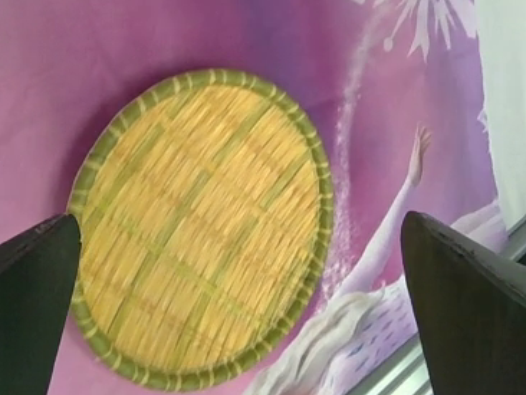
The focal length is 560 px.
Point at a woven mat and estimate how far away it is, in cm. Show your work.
Pixel: (201, 227)
Endpoints: (196, 72), (206, 387)
Size in the image = √((206 - 196)² + (387 - 72)²) = 315 px
Physical size ≈ 17.4 cm
Depth = focal length × physical size / size in the image = 560 × 17.4 / 315 = 30.9 cm
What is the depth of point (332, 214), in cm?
36.4
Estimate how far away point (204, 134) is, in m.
0.308
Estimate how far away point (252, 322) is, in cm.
34.0
